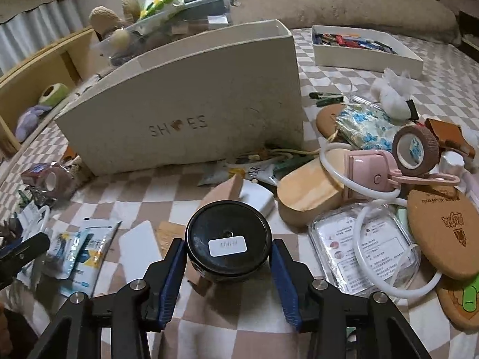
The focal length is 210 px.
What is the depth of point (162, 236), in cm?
17.7
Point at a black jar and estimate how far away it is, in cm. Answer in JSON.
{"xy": [229, 239], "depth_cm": 11.3}
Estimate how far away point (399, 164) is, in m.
0.136
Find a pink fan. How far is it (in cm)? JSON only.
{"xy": [375, 172], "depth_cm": 13.5}
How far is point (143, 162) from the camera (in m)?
0.248
